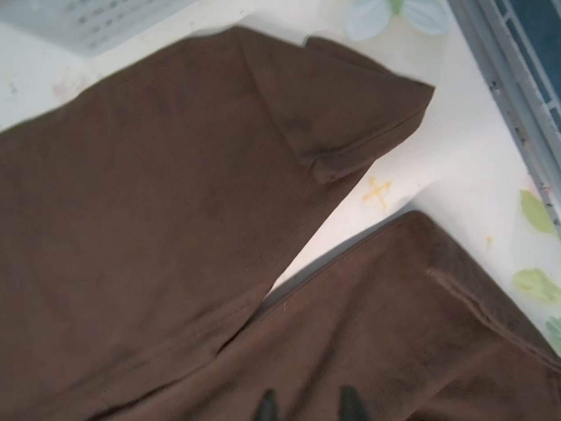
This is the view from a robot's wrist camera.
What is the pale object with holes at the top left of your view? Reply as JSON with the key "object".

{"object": "perforated plastic basket"}

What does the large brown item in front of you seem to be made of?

Fabric

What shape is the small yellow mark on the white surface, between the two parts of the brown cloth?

The yellow mark is shaped like a cross.

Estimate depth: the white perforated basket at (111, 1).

21.3cm

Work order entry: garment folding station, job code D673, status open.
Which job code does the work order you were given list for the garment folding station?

The job code listed for the garment folding station is D673.

